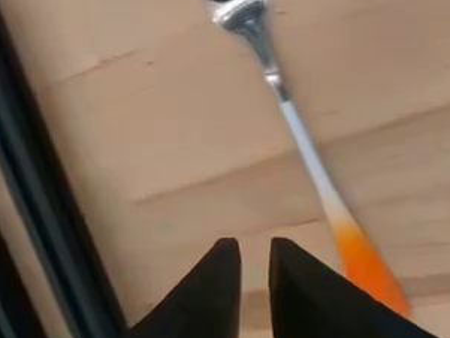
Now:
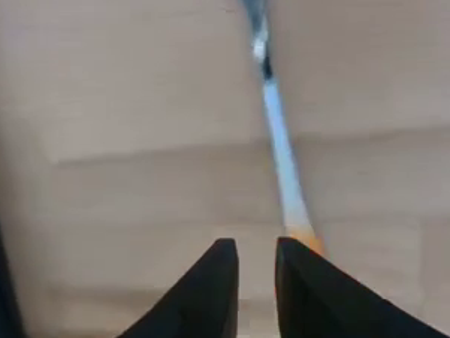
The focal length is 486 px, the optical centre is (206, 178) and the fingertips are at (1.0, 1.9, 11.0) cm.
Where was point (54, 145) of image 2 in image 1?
[131, 188]
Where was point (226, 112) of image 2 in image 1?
[258, 134]
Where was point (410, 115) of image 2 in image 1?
[414, 102]
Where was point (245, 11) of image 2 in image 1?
[255, 52]
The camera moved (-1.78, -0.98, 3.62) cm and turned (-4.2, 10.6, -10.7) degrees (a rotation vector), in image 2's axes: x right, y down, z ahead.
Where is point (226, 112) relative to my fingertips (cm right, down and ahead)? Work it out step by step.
In image 1: (258, 134)
Lens distortion: small
Without the rotation = (258, 134) rotated by (4.2, -10.6, 10.7) degrees = (179, 100)
Shift in x = 179 - 226 = -47 px
Pixels from centre = 179 - 206 = -27 px
Depth = (focal length × move right - pixels from centre × move ahead) / shift = (486 × (-1.78) - (-27) × 3.62) / (-47) = (-865.08 - (-97.74)) / (-47) = -767.34 / (-47) = 16.3 cm
Right of the camera = (x - centre x) × depth / focal length = (226 - 206) × 16.3 / 486 = 0.7 cm
Down from the camera = (y - centre y) × depth / focal length = (112 - 178) × 16.3 / 486 = -2.2 cm
From the fingertips = (right, down, depth) - fingertips = (0.7, -2.2, 16.3) - (1.0, 1.9, 11.0) = (-0.3, -4.1, 5.3) cm
Would closing now pinch that exact spot? no
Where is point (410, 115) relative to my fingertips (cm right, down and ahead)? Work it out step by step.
In image 1: (414, 102)
Lens distortion: small
Without the rotation = (414, 102) rotated by (4.2, -10.6, 10.7) degrees = (329, 101)
Shift in x = 329 - 410 = -81 px
Pixels from centre = 329 - 206 = 123 px
Depth = (focal length × move right - pixels from centre × move ahead) / shift = (486 × (-1.78) - 123 × 3.62) / (-81) = (-865.08 - 445.26) / (-81) = -1310.34 / (-81) = 16.2 cm
Right of the camera = (x - centre x) × depth / focal length = (410 - 206) × 16.2 / 486 = 6.8 cm
Down from the camera = (y - centre y) × depth / focal length = (115 - 178) × 16.2 / 486 = -2.1 cm
From the fingertips = (right, down, depth) - fingertips = (6.8, -2.1, 16.2) - (1.0, 1.9, 11.0) = (5.8, -4.0, 5.2) cm
Would closing now pinch that exact spot? no
